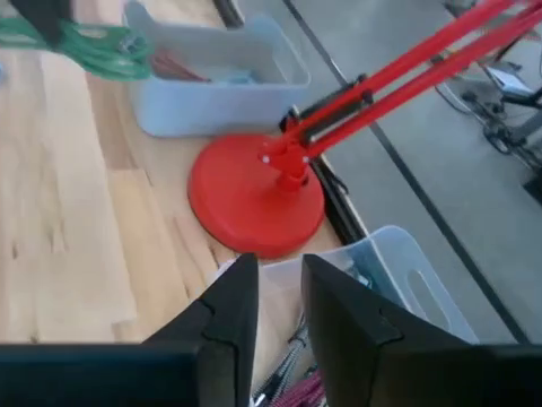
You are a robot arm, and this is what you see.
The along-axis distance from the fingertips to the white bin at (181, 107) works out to 11 inches.
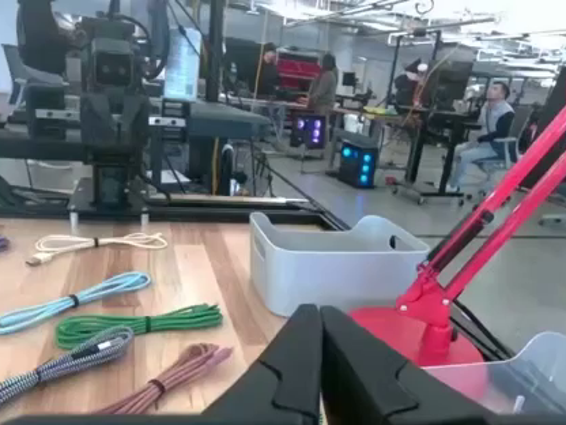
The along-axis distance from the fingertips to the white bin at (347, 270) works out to 13 inches.
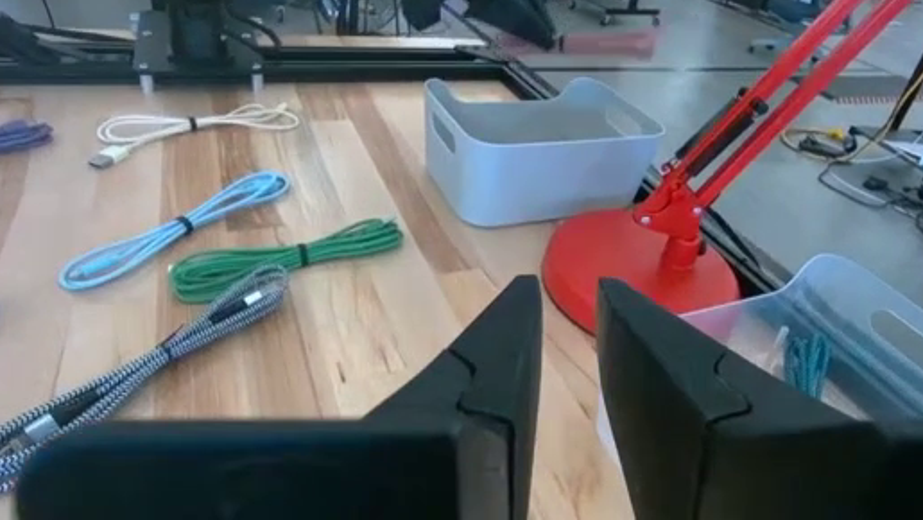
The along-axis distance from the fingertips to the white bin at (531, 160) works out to 13 inches.
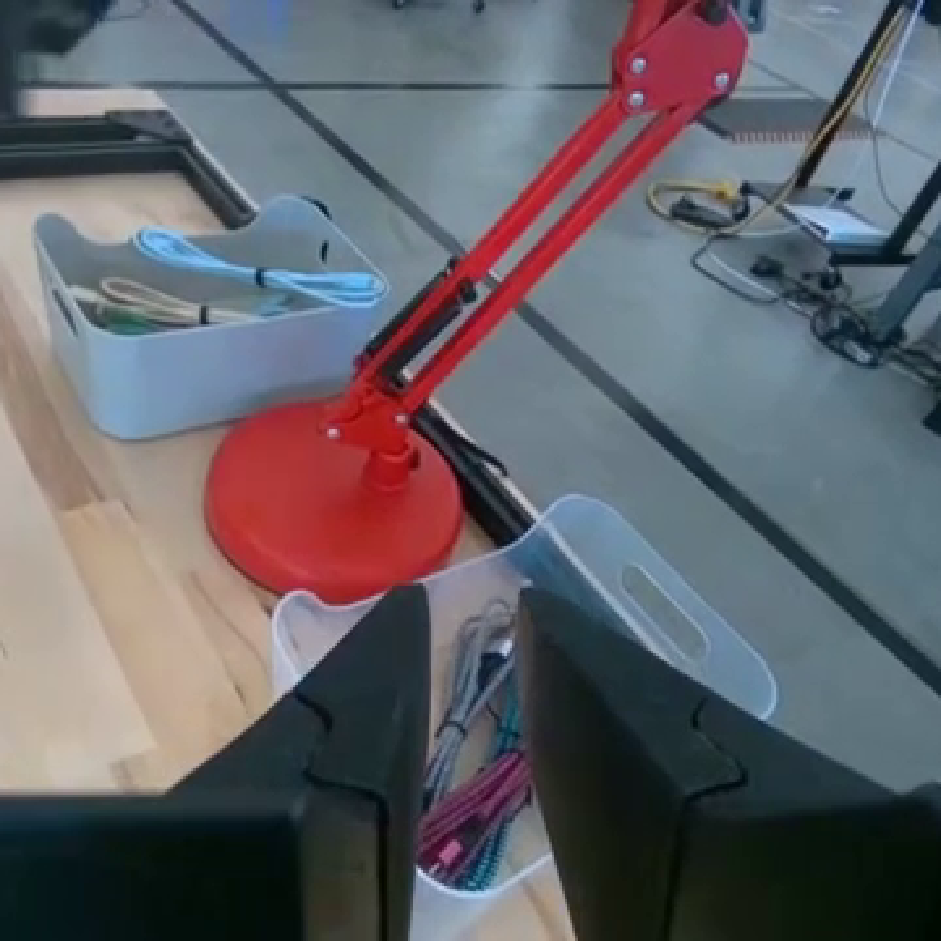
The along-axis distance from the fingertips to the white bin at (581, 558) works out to 12 inches.
